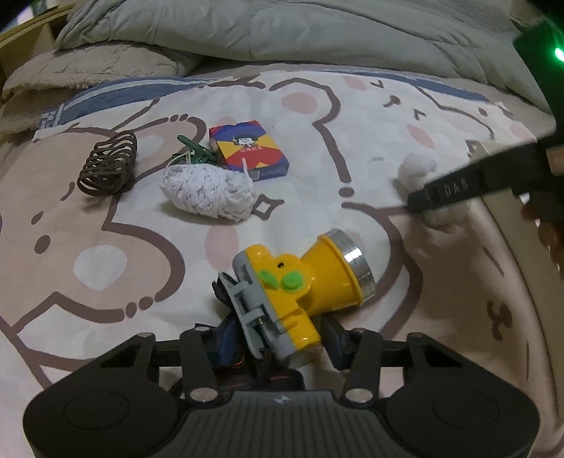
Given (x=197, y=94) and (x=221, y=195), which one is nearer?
(x=221, y=195)

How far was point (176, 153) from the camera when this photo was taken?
27.1 cm

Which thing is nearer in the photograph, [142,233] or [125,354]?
[125,354]

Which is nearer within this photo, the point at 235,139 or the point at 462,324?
the point at 462,324

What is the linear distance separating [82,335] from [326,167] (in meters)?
0.271

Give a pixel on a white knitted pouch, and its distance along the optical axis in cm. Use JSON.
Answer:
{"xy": [208, 192], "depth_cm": 19.6}

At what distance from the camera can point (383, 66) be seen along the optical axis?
0.447 m

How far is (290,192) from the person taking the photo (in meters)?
0.236

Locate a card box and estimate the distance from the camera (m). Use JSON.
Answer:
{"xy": [248, 150], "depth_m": 0.246}

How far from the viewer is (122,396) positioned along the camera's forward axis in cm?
5.3

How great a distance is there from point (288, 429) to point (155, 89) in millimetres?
473

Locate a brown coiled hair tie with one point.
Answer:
(109, 163)

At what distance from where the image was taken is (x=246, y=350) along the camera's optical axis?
127 mm

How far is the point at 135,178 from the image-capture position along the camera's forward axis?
10.03 inches

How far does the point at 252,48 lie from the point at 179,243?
0.454m

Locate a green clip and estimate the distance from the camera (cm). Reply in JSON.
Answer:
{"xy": [196, 151], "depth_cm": 25.3}

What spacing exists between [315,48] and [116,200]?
0.476 metres

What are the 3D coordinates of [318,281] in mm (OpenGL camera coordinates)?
(19, -12, -132)

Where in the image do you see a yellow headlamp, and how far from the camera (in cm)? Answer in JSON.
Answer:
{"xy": [300, 282], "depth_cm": 12.8}

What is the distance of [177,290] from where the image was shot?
184 mm

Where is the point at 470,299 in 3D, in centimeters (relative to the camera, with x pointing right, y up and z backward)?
(15.5, -3.5, -17.3)

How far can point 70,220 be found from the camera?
0.713 feet
